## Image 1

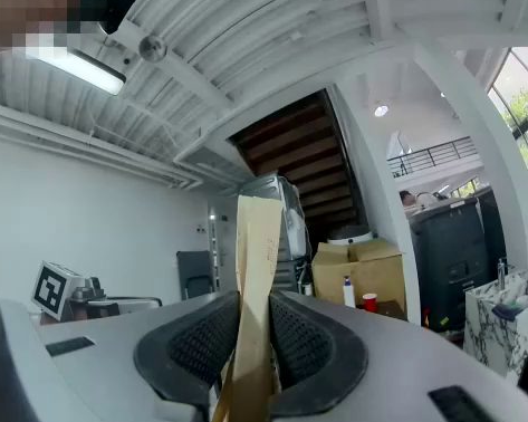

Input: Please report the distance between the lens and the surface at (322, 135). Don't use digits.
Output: one hundred ninety-seven centimetres
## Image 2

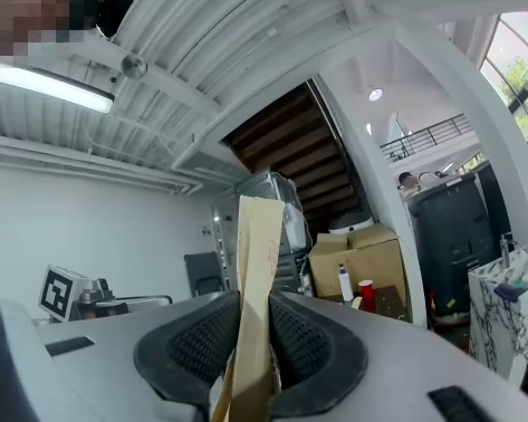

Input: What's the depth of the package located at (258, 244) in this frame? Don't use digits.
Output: twelve centimetres
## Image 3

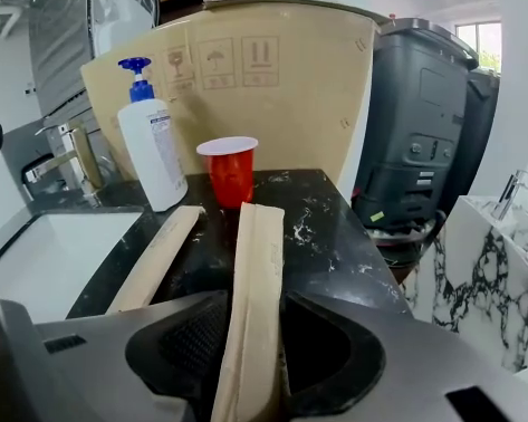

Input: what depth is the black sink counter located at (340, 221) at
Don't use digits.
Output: eighteen centimetres
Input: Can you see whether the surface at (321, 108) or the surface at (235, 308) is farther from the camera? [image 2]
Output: the surface at (321, 108)
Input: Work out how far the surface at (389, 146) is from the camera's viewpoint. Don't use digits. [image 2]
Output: five hundred fifty-three centimetres
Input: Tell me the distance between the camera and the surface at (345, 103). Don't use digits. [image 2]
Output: one hundred twenty centimetres
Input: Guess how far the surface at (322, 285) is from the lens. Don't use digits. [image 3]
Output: twelve centimetres
